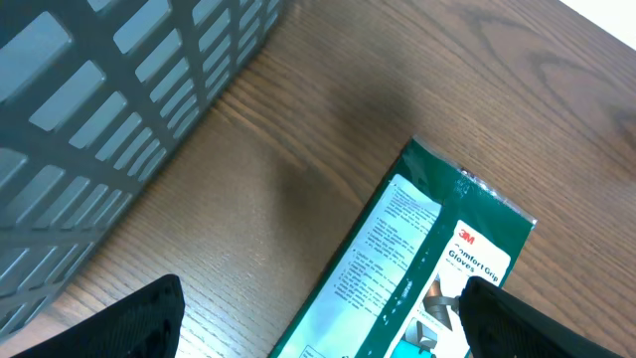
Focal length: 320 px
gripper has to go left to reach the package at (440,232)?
no

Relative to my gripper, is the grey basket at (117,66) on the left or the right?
left

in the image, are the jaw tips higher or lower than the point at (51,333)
higher

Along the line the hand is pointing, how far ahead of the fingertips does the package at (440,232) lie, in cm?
16.1

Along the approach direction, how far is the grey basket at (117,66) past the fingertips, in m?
0.053

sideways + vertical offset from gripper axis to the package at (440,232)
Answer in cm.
10.5 to the right / 9.2 down

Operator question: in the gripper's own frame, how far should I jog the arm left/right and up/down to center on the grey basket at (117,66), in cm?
7.3 to the left / 5.8 up

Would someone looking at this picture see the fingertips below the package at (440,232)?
yes

